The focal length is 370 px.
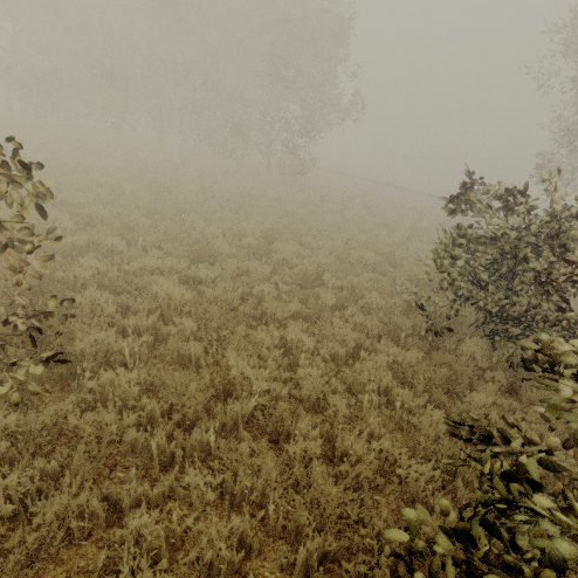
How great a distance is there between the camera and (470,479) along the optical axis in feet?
14.9

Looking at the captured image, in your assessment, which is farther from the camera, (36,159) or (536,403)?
(36,159)

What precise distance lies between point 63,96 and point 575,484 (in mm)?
27861

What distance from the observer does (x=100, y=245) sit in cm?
797

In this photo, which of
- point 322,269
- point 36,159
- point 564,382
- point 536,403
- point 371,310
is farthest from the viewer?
point 36,159

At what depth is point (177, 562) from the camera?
131 inches

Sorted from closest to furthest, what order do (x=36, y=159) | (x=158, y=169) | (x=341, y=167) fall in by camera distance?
(x=36, y=159) < (x=158, y=169) < (x=341, y=167)

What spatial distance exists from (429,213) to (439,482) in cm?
2286

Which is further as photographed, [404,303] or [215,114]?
[215,114]

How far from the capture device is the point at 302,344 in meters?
6.19

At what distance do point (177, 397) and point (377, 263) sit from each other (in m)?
8.30

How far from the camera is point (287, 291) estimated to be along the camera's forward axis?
8865mm

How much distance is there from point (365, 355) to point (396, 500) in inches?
89.8

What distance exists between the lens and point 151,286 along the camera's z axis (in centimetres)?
661

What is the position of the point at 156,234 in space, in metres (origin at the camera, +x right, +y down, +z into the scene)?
(-3.38, -1.43, 9.61)

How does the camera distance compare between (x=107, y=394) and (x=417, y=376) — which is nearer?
(x=107, y=394)

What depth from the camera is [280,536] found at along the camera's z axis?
3678mm

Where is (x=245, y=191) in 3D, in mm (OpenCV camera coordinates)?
(-1987, -4521, 16888)

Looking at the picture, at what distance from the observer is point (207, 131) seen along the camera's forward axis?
2506cm

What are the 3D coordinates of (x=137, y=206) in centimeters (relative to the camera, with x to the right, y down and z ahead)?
(-477, -265, 1184)

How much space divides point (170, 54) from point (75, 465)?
2506 centimetres

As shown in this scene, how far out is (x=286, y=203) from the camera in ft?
53.2

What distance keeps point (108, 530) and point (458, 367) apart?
5.03 m
